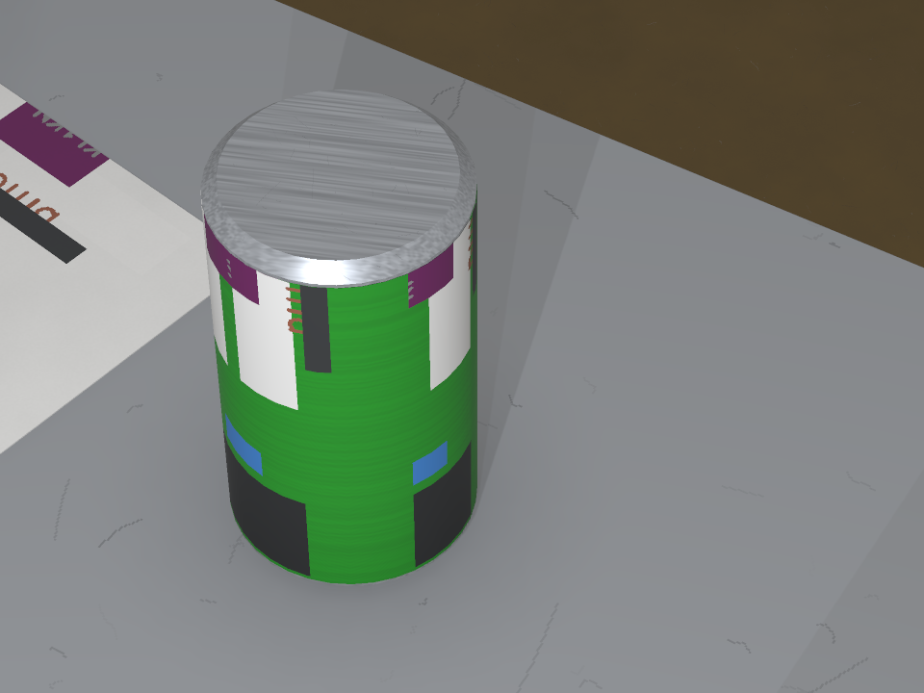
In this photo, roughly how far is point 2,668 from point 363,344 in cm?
13.8

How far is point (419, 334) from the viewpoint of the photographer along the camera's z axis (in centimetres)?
71.3

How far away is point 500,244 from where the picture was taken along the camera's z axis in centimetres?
86.4

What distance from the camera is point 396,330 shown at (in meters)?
0.708

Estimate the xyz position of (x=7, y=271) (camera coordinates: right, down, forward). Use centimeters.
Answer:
(-13.0, -2.1, 85.7)

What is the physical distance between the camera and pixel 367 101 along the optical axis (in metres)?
0.727

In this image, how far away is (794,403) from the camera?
0.823m

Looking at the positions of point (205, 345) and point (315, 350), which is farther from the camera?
point (205, 345)

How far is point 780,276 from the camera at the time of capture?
85.5 cm

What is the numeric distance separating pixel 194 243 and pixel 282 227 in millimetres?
170

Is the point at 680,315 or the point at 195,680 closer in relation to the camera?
the point at 195,680

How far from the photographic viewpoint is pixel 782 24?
2.002m

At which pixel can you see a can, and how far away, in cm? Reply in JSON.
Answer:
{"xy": [346, 332], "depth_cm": 70.4}

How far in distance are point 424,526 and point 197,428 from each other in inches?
3.29

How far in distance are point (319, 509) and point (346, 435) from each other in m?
0.031

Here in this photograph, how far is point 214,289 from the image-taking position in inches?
28.45

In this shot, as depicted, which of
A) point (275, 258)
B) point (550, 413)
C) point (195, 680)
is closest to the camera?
point (275, 258)

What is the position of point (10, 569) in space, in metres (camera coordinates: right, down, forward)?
(-0.119, 0.059, 0.785)
